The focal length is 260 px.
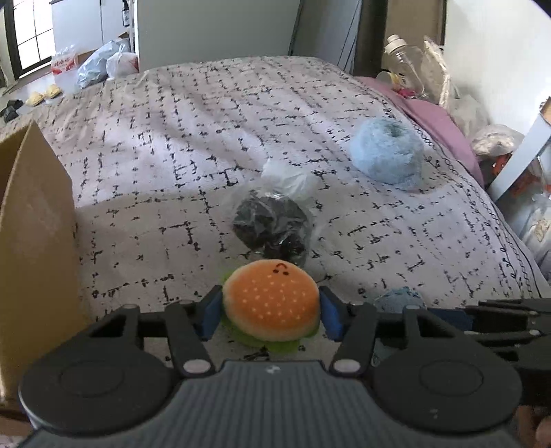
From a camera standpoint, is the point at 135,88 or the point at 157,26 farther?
the point at 157,26

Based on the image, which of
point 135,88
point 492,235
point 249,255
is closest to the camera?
point 249,255

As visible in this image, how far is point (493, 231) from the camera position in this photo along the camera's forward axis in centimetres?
26.5

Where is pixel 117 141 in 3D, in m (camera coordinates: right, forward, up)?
(-0.197, 0.270, 0.113)

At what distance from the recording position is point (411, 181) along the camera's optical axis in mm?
272

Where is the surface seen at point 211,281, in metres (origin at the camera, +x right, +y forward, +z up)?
(-0.045, 0.182, -0.037)

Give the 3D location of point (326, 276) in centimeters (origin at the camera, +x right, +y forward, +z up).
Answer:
(4.2, 19.7, -3.6)

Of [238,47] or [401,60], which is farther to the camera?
[238,47]

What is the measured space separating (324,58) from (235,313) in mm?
1467

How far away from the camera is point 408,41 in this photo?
54.9 centimetres

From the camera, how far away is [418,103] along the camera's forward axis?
472mm

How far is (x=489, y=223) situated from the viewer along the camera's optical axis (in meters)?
0.273

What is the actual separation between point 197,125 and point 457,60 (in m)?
0.938

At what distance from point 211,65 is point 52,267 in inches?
18.61

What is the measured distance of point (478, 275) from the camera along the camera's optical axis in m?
0.232

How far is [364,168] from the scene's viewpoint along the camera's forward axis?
0.294 meters

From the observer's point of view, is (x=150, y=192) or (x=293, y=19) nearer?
(x=150, y=192)

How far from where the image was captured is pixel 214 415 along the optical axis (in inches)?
1.68

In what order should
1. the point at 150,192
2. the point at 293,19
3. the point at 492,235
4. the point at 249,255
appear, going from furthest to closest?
the point at 293,19 → the point at 492,235 → the point at 150,192 → the point at 249,255

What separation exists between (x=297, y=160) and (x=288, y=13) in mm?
1486

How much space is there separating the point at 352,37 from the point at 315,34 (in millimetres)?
293

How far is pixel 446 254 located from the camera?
0.792 feet

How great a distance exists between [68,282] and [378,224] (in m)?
0.270
